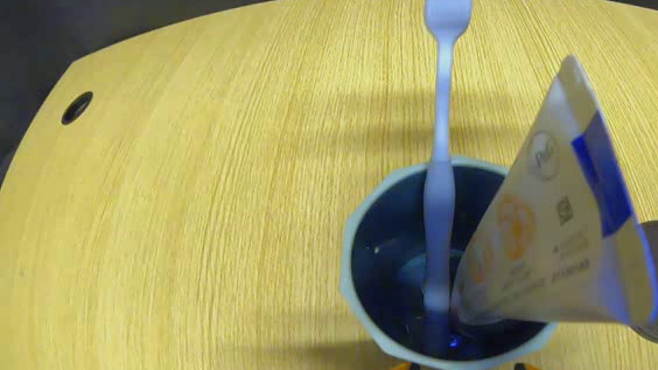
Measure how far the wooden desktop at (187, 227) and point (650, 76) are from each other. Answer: 46.9 cm
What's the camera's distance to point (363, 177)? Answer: 27.6 cm
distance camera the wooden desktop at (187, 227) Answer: 29.1 cm
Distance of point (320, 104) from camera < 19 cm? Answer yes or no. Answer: no
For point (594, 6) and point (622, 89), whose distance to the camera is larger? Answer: point (594, 6)
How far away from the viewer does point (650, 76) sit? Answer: 26.4 cm
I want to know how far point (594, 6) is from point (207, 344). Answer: 56.3 cm
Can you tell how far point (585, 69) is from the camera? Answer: 28.5 cm
